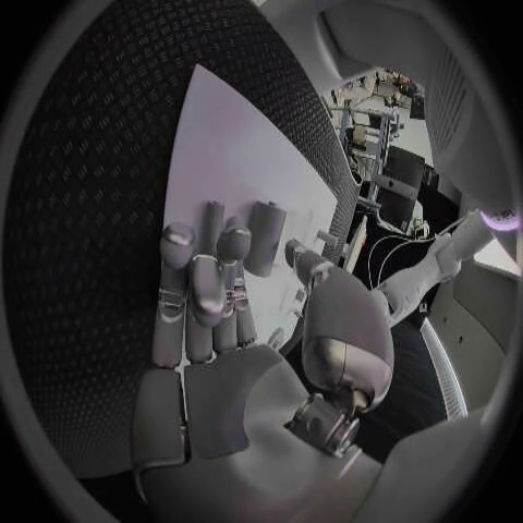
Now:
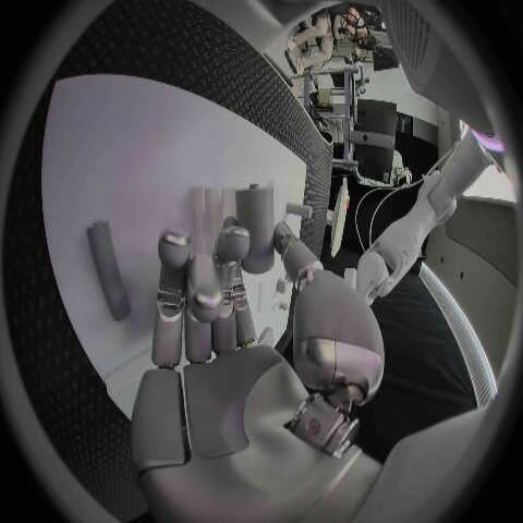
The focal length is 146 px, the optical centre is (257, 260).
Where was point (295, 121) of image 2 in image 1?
[336, 163]
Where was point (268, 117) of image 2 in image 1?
[319, 159]
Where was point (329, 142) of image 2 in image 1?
[358, 180]
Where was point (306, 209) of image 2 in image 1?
[332, 239]
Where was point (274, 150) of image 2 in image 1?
[318, 186]
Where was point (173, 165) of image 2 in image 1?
[262, 181]
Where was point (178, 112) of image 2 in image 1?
[272, 144]
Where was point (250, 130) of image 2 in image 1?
[307, 168]
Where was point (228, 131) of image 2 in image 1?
[296, 166]
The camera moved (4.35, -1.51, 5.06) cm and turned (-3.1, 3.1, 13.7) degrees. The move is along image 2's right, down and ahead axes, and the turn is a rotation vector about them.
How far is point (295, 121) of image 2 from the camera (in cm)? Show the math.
In image 1: (336, 163)
Lens distortion: too large to triangulate
Depth by eye ~ 22.5 cm
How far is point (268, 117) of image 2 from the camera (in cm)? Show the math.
In image 1: (319, 159)
Lens distortion: too large to triangulate
Depth by eye ~ 16.3 cm
